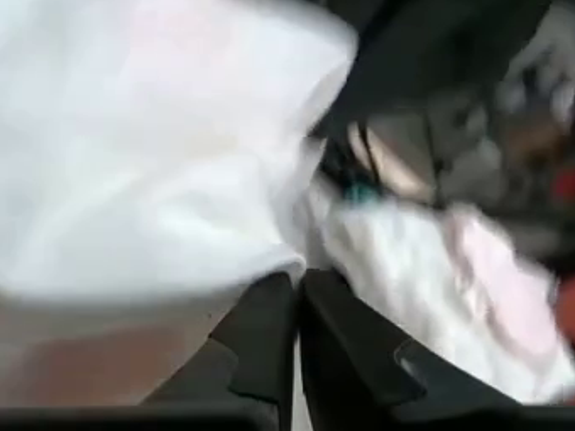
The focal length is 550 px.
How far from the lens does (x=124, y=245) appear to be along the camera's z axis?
0.109 meters

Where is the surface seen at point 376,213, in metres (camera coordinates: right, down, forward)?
(0.079, -0.002, 0.502)

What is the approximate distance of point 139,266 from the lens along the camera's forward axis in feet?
0.354

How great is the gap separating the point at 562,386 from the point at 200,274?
522 mm

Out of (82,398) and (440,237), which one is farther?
(440,237)

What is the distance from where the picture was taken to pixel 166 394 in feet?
0.200

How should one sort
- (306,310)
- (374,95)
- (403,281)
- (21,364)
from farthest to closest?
(403,281) → (21,364) → (374,95) → (306,310)

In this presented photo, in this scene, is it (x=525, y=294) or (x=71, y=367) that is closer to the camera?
(x=71, y=367)

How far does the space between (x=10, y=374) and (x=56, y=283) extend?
0.209m

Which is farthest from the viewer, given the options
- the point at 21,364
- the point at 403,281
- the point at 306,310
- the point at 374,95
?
the point at 403,281

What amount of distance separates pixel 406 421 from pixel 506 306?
484mm

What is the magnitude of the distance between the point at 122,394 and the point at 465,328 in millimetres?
290

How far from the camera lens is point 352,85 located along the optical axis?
175 millimetres

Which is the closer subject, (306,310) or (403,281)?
(306,310)

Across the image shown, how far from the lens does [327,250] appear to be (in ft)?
1.697

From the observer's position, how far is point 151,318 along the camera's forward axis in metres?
0.113

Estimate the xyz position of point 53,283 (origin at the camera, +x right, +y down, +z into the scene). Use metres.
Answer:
(-0.047, 0.013, 0.105)

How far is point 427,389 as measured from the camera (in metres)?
0.063

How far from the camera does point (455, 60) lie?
18.5 centimetres

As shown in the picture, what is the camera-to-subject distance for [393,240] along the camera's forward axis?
1.595 feet

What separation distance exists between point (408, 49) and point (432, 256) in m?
0.338

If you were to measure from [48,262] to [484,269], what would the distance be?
1.501 feet

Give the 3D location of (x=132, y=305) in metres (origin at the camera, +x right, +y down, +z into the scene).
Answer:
(-0.031, 0.018, 0.108)
